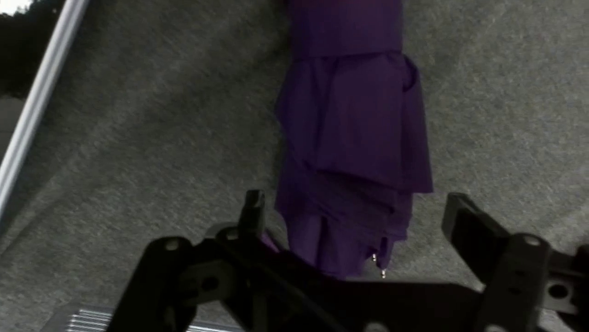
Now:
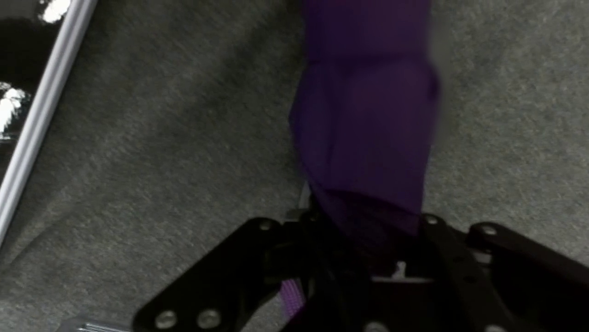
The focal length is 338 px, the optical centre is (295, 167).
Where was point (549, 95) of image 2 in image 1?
[498, 87]
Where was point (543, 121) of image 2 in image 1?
[493, 109]
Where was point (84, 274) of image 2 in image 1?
[76, 261]
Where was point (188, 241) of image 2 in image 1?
[174, 224]
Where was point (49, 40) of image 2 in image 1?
[41, 34]
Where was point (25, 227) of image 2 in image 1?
[15, 217]
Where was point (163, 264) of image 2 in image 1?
hidden
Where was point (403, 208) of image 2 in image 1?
moved
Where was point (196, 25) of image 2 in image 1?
[184, 21]
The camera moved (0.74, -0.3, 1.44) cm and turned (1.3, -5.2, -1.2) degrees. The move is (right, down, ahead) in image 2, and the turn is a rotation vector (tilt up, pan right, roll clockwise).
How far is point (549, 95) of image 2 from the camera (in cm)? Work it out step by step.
In image 1: (498, 87)
Lens distortion: small
With the camera's turn undone = (498, 87) rotated by (-1.3, 5.2, 1.2) degrees = (543, 95)
Shift in x = 543 - 549 = -6 px, too small to triangulate
Depth by eye: about 17.9 cm
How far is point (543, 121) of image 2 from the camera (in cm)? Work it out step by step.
In image 1: (493, 109)
Lens distortion: small
With the camera's turn undone = (493, 109) rotated by (-1.3, 5.2, 1.2) degrees = (537, 118)
Shift in x = 537 - 543 = -6 px, too small to triangulate
Depth by eye: about 18.3 cm
